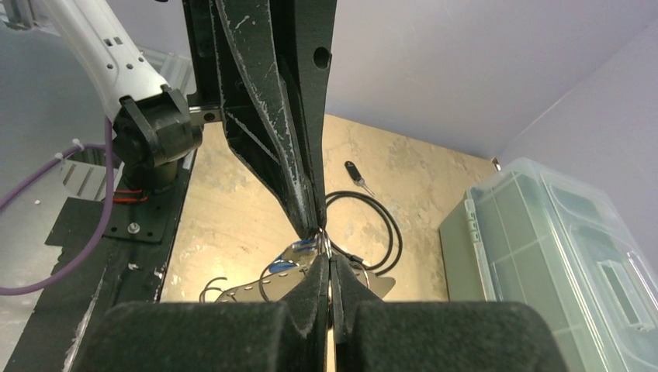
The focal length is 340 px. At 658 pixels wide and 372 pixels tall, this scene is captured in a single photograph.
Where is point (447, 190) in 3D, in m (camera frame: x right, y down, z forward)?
(0.246, -0.001, 0.739)

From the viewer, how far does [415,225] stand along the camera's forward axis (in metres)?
0.634

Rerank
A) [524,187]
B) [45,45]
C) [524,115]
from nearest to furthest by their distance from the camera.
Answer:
[524,187] < [45,45] < [524,115]

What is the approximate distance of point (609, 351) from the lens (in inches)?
13.12

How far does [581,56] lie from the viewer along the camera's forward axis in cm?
69.0

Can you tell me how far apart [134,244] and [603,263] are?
0.591 m

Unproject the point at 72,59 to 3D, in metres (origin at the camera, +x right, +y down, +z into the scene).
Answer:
(-0.423, -0.211, 0.536)

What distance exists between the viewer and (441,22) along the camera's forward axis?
0.613 m

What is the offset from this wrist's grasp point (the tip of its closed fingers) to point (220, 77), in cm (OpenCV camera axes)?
(-5.4, -8.1, 1.4)

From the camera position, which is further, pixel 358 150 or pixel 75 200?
pixel 358 150

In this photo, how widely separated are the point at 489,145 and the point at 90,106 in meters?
0.859

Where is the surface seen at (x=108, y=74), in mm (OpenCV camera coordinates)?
(-239, -123, 350)

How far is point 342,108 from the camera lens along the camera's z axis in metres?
0.744

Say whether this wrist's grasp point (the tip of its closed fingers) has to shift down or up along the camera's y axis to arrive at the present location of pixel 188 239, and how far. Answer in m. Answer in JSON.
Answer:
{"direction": "down", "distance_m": 0.039}

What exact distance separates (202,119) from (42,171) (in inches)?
14.50

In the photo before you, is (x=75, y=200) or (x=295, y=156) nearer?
(x=295, y=156)

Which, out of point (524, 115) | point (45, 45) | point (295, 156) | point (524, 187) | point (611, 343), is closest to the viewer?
point (295, 156)

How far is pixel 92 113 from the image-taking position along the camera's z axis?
1.622 feet

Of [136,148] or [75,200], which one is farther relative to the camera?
[75,200]

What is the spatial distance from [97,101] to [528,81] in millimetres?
824

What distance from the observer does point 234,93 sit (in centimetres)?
16.8

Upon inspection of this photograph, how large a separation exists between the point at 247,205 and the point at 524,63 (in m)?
0.628

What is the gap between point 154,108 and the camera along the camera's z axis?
366mm

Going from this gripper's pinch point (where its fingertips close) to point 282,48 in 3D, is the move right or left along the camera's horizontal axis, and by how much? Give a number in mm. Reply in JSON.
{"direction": "left", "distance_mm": 21}

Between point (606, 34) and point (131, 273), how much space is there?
0.912 metres

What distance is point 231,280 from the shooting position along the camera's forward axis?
441 mm

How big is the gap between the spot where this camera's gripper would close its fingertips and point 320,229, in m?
0.016
